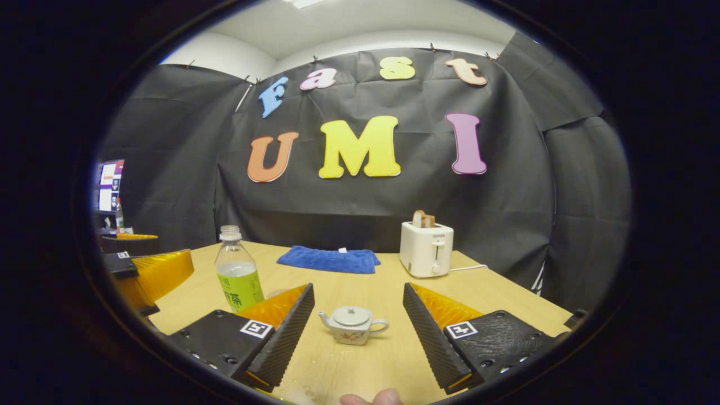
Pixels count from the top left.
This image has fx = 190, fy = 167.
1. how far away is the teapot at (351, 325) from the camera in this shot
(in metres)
It's 0.178 m away.
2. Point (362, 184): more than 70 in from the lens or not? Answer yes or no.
no
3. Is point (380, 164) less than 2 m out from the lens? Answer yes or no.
yes
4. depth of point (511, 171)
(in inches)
Around 21.7 in.
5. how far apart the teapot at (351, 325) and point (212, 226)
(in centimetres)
approx 117.4 cm
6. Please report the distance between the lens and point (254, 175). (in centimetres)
About 84.0 cm from the camera.
